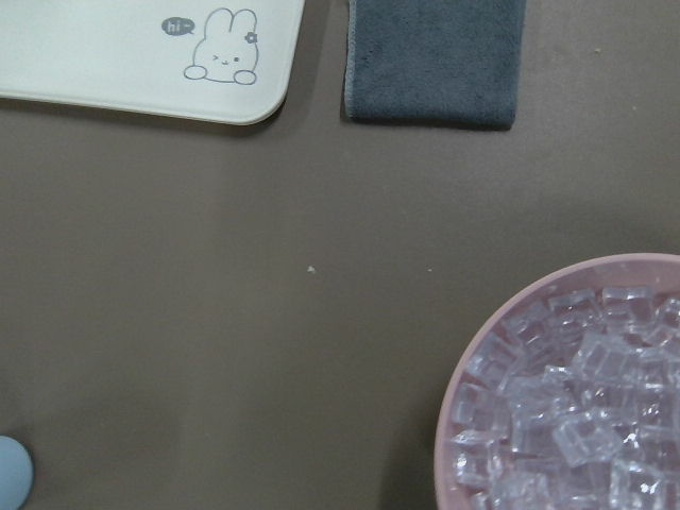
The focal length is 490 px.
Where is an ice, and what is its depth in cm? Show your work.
Pixel: (478, 409)
Edges: (477, 429), (488, 390)
Span in pixels = √((488 − 477)² + (429 − 390)²) = 41 px
True span ≈ 2.2 cm
Depth = focal length × true span / span in pixels = 490 × 2.2 / 41 = 26.3 cm
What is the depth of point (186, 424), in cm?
35.1
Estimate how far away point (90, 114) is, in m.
0.399
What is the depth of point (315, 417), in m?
0.340
